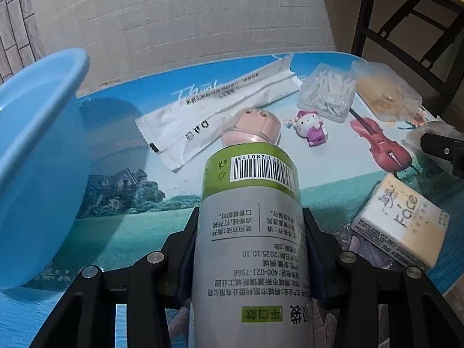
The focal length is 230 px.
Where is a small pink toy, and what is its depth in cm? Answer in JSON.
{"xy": [249, 125], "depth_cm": 17.2}
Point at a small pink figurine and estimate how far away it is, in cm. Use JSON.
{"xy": [307, 122], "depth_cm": 19.2}
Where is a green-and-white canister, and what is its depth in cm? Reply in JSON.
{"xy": [251, 310], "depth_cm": 5.9}
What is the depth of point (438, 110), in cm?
42.1
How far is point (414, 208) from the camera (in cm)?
12.2
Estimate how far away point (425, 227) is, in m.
0.112
